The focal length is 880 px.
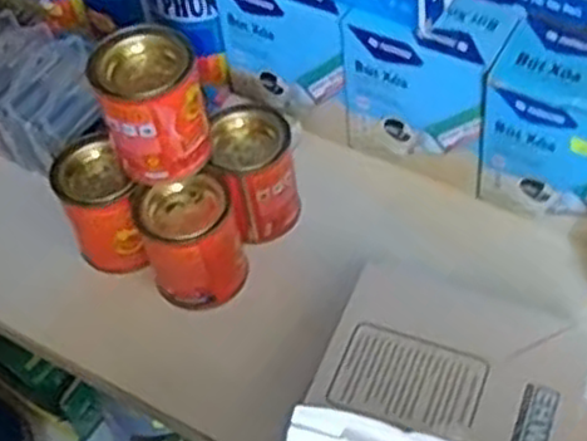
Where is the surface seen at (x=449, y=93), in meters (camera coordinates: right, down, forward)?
(0.091, -0.073, 0.510)

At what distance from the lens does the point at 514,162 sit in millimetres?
510

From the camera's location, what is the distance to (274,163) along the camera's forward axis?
51.2cm

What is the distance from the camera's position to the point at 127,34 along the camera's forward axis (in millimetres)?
482

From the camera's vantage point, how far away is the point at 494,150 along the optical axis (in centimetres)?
51.0

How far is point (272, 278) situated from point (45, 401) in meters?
0.244

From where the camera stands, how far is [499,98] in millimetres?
479

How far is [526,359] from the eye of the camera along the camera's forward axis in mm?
449

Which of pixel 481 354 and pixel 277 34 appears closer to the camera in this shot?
pixel 481 354

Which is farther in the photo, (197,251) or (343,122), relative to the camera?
(343,122)

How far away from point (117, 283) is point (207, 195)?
8.47 inches

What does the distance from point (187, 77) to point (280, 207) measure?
0.111 metres

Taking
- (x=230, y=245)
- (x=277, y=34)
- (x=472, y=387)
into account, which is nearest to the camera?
(x=472, y=387)

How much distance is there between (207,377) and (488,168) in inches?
11.97

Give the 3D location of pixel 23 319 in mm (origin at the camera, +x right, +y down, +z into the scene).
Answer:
(-203, 75, 672)

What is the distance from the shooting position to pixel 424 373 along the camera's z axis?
1.472 ft

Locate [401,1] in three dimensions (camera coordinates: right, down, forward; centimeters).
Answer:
(6.0, -11.9, 48.5)

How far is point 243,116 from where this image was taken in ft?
1.742

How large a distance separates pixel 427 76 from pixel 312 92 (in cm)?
9.2

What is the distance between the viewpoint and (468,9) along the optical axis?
504mm

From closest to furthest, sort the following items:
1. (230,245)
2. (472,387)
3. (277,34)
(472,387) < (230,245) < (277,34)

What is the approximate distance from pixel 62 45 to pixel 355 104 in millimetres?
195

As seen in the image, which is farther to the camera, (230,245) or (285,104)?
(285,104)
